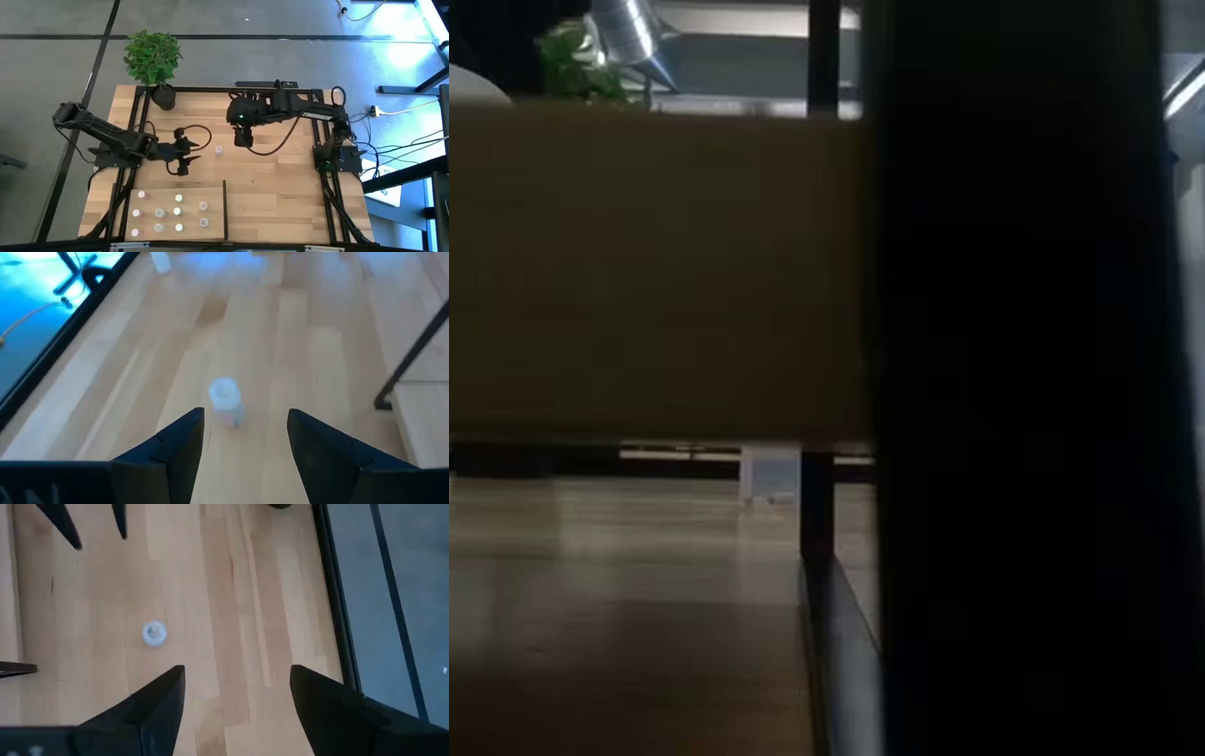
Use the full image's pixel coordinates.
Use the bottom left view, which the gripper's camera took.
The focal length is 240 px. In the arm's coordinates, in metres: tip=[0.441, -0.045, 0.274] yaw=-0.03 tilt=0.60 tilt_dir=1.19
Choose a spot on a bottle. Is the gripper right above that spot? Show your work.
Bottle: at (153, 634)
Where the gripper would land: (179, 682)
Gap right in the picture ~ -0.042 m
Gap up in the picture ~ 0.076 m
Picture right, in the arm's axes = (cos(yaw), sin(yaw)) = (cos(-0.03), sin(-0.03)) = (1.000, -0.030)
Picture up, in the arm's axes = (-sin(yaw), cos(yaw)) = (0.030, 1.000)
Move = gap right * picture right + gap up * picture up = -0.042 * (1.000, -0.030) + 0.076 * (0.030, 1.000) = (-0.040, 0.077) m
Target = tip + move = (0.441, -0.045) + (-0.040, 0.077) = (0.401, 0.032) m
Length of the move = sqrt((-0.040)**2 + 0.077**2) = 0.087 m
Lined up (within 0.02 m)? 0.087 >= 0.02, so no
